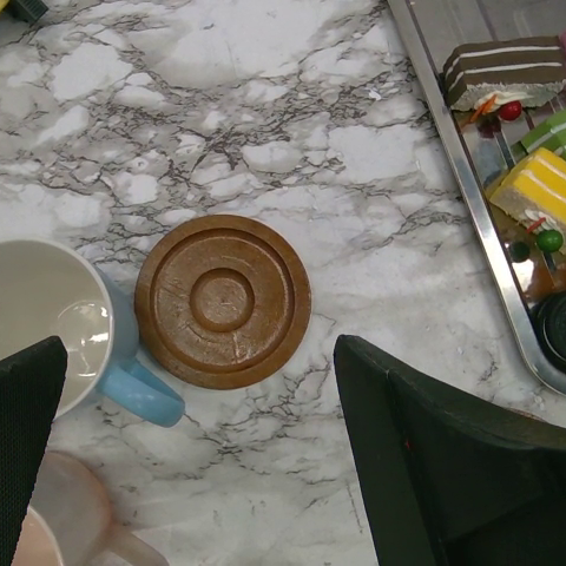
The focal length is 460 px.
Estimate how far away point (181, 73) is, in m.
0.323
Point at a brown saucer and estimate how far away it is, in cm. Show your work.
Position in the image: (222, 295)
Opposite edges: (161, 240), (283, 363)
Size in pixels = sqrt((283 - 161)^2 + (363 - 240)^2) = 173 px
Actual size: about 10.8 cm
Distance from the camera = focal length * actual size / size in pixels = 460 * 10.8 / 173 = 28.7 cm
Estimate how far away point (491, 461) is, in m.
0.065
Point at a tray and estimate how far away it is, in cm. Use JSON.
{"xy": [434, 26], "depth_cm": 31.9}
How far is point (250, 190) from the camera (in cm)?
30.8
